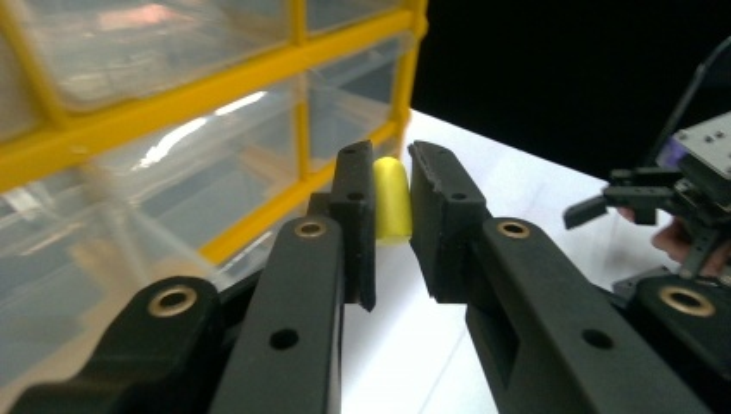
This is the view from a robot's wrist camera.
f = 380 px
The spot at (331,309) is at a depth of 60 millimetres.
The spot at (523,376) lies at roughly 62 millimetres from the camera.
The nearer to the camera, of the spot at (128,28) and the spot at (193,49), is the spot at (128,28).
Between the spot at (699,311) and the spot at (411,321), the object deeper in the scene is the spot at (411,321).
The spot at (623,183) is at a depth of 352 millimetres.
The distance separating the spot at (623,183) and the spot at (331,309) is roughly 386 millimetres.
